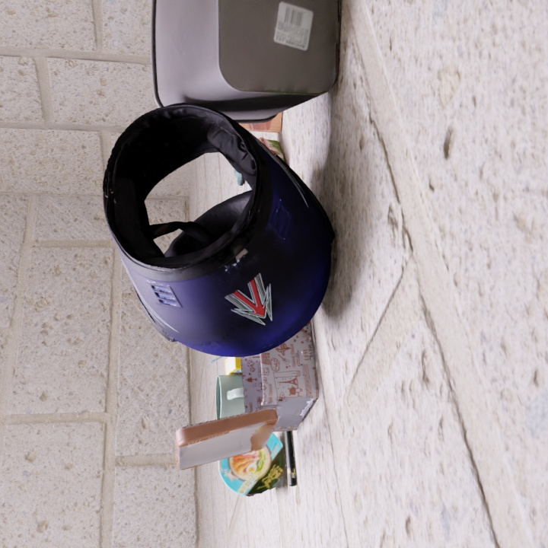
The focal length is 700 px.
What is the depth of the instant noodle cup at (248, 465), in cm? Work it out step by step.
Edges: (220, 476), (283, 443)
True size ≈ 12.0 cm
Apparent size = √((283 - 220)² + (476 - 443)²) = 71 px
Depth = focal length × true size / apparent size = 700 × 12.0 / 71 = 118.3 cm
